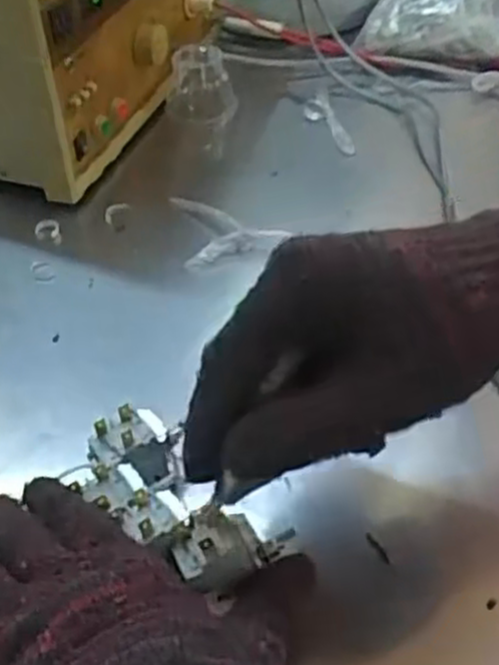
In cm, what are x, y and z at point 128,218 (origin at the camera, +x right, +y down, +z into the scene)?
(-9.3, -8.7, 57.4)

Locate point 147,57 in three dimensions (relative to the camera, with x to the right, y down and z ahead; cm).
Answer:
(-8.6, -23.3, 63.2)

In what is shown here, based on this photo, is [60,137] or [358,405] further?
[60,137]

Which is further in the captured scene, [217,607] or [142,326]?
[142,326]

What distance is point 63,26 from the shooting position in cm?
50.7

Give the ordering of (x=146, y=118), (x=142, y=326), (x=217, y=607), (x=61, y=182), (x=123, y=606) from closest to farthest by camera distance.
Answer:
(x=123, y=606) < (x=217, y=607) < (x=142, y=326) < (x=61, y=182) < (x=146, y=118)

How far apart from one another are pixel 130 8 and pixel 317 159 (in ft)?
0.65

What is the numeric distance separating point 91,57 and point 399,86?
28.6 cm

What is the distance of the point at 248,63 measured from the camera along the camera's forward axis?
2.296 feet

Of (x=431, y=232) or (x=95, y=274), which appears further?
(x=95, y=274)

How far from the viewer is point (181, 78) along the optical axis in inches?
25.88

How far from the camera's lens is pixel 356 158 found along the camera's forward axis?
634 millimetres

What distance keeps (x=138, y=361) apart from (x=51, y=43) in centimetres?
22.4

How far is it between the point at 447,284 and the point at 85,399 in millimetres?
271

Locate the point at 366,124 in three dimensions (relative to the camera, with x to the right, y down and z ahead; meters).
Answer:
(0.096, -0.174, 0.646)

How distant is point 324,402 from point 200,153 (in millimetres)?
437

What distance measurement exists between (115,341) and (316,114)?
29.1 centimetres

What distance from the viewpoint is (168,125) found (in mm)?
667

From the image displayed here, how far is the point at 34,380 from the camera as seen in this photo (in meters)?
0.47

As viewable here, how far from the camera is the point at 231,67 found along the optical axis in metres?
0.68

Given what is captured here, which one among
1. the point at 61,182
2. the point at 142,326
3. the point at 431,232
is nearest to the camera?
the point at 431,232

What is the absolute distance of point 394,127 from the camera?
0.65 metres

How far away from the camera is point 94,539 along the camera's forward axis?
30.4 cm
